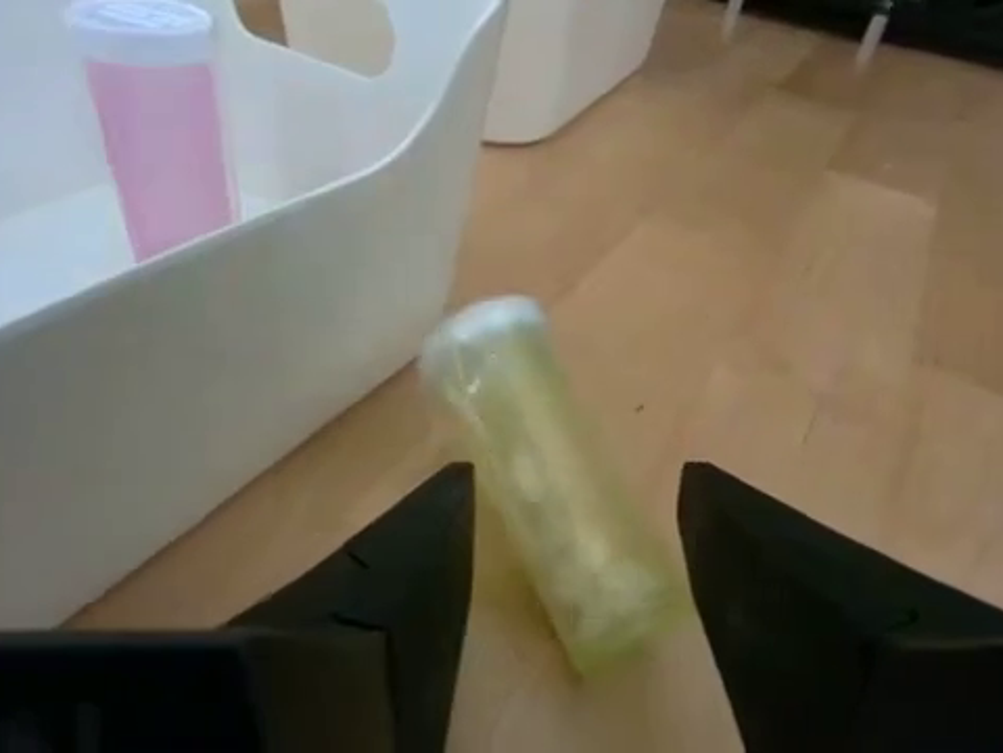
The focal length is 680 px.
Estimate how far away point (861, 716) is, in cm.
5.5
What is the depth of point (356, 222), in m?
0.112
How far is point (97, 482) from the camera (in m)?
0.096
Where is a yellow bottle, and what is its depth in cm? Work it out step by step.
Position in the image: (550, 509)
Opposite edges: (496, 509), (605, 452)
Span in pixels = √((605 - 496)² + (509 - 452)²) = 123 px
Physical span ≈ 2.2 cm
Depth = focal length · physical span / span in pixels = 680 · 2.2 / 123 = 12.2 cm
